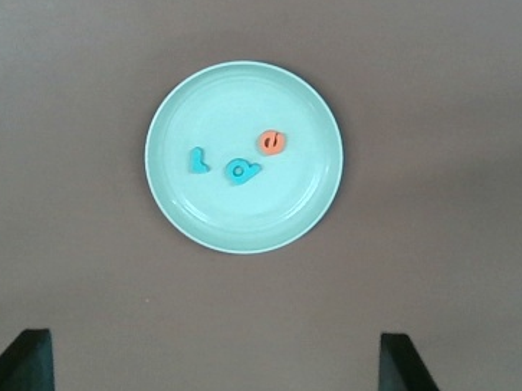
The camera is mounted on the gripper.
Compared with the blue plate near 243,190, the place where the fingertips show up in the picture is lower.
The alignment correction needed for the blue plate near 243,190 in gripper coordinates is 0.1 cm to the left and 3.9 cm down.
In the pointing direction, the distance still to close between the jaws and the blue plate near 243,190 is 42.4 cm.
